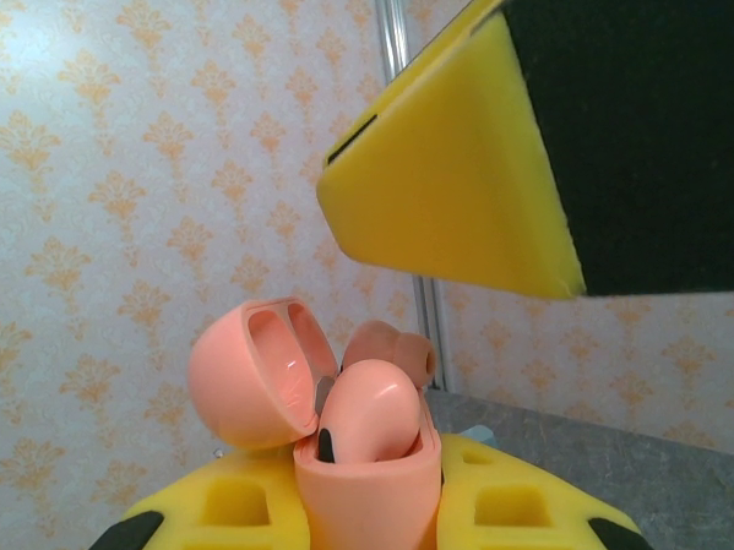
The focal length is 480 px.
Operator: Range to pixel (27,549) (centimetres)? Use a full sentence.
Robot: Pixel (27,549) appears at a camera distance of 46.5 centimetres.
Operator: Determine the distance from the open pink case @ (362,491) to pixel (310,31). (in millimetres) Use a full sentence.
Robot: The straight-line distance between the open pink case @ (362,491) and pixel (310,31) is 760 millimetres.
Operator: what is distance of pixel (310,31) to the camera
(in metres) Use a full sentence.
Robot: Pixel (310,31) lies at roughly 0.709 metres from the camera.
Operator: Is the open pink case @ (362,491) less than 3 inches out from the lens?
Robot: yes
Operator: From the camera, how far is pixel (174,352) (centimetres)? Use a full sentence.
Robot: From the lens, pixel (174,352) is about 57.1 centimetres away.
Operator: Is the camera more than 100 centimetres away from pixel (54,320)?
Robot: no
